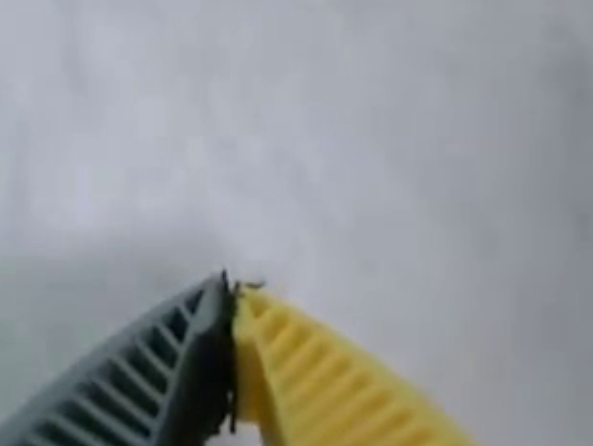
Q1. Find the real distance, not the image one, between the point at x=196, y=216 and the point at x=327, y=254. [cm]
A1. 2 cm

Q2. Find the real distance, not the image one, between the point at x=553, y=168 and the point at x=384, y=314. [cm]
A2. 3 cm

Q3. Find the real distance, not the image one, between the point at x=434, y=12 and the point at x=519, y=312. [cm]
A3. 5 cm

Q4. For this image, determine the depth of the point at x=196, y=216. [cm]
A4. 14 cm

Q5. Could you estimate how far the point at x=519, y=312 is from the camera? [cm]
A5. 13 cm

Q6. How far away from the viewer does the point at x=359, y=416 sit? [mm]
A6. 104 mm

